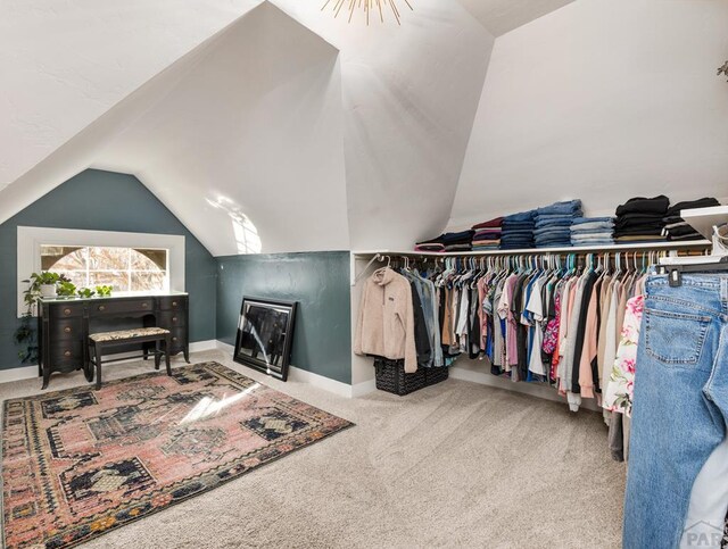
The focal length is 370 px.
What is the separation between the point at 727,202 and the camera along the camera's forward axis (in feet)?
8.31

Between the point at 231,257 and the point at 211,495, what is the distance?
370 cm

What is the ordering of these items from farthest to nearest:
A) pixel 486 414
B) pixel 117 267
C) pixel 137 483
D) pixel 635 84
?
pixel 117 267
pixel 486 414
pixel 635 84
pixel 137 483

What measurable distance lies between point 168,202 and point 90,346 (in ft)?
6.61

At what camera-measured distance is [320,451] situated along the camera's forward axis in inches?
94.3

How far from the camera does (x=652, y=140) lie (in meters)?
2.62

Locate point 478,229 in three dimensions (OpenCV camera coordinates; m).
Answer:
(1.11, -0.44, 3.54)

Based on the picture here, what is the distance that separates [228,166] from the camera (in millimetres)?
3447

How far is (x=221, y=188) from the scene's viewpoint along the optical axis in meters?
3.85

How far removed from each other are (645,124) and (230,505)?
3.57 meters

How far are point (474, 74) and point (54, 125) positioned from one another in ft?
9.00

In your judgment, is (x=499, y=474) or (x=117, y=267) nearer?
(x=499, y=474)

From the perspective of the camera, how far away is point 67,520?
1759 millimetres

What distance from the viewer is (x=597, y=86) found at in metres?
2.61

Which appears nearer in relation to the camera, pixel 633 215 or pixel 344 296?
pixel 633 215

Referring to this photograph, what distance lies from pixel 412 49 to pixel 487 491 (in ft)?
8.94

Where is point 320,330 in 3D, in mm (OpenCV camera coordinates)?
(-450, 572, 3754)

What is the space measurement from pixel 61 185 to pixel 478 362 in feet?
16.9

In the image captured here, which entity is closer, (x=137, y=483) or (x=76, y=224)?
(x=137, y=483)

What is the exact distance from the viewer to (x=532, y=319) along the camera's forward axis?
2.80 m

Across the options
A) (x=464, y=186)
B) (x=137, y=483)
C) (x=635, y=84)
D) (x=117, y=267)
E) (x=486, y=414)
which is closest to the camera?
(x=137, y=483)

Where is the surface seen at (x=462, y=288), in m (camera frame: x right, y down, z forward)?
(0.91, 0.13, 3.37)

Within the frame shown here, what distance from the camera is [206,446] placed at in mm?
2479
